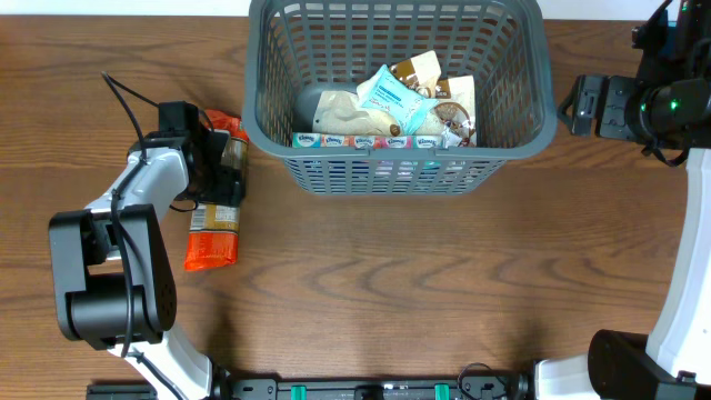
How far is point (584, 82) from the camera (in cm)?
55.4
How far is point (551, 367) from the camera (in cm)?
65.3
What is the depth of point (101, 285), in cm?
47.9
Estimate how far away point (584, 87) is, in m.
0.555
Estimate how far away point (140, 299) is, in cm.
47.1
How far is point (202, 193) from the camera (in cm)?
81.7
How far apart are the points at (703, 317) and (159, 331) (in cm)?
46.3
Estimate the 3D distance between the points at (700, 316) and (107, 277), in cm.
51.2
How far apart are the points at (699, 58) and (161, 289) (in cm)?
51.5
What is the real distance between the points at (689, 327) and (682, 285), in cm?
3.4
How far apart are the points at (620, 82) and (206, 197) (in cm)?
62.2
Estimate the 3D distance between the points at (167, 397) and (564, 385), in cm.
48.7
